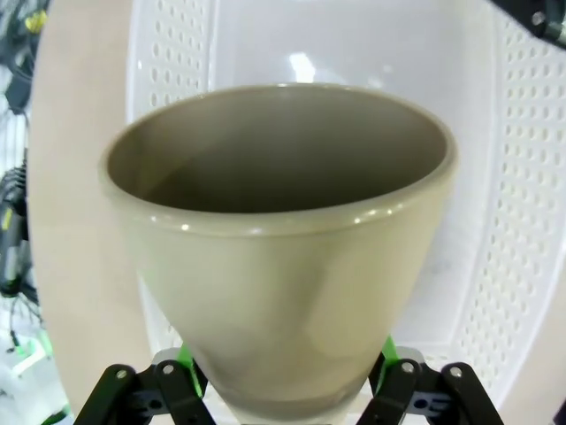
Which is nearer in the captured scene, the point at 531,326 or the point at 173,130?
the point at 173,130

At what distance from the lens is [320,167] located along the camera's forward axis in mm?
114

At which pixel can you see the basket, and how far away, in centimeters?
(524,177), 14.6 centimeters

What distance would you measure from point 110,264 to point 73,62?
16.8 centimetres

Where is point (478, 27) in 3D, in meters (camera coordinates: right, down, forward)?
(0.132, -0.133, 0.160)

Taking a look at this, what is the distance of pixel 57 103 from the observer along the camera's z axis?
20.4cm

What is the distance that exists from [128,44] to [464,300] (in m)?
0.307

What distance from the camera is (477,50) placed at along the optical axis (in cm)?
16.5

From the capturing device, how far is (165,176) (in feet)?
0.318

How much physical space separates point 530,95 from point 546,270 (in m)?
0.099

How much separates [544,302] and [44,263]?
1.228ft

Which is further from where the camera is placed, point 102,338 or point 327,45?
point 102,338

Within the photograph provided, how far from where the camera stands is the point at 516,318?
0.140 m

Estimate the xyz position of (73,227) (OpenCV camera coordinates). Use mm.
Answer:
(-174, 4, 225)

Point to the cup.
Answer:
[284,257]

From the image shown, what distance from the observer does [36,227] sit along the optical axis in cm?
23.2

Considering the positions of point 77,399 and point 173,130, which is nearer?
point 173,130

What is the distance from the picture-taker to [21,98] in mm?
341

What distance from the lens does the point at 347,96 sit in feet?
0.323
